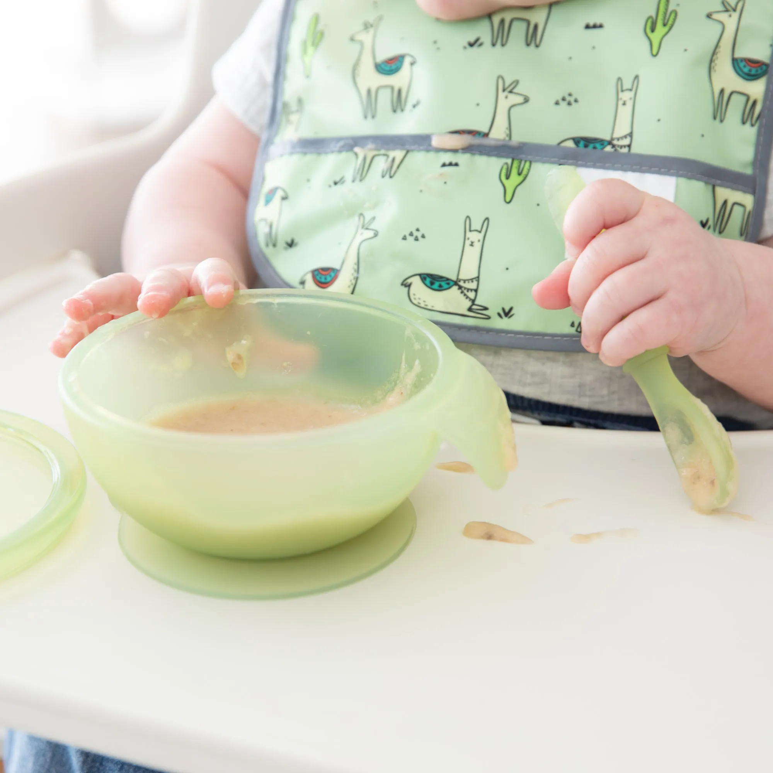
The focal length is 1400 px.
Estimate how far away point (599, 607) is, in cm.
41.3
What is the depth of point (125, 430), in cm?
40.0
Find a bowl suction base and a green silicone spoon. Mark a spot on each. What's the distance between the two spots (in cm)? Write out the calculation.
Bowl suction base: pixel (269, 571), depth ≈ 42.3 cm
Green silicone spoon: pixel (668, 395), depth ≈ 47.3 cm
Offset in the image plane ≈ 14.1 cm
Depth offset = 47.3 − 42.3 = 5.0 cm
Total distance = √(offset in the image plane² + depth offset²) = √(14.1² + 5.0²) = 15.0 cm
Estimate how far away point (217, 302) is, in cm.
46.9
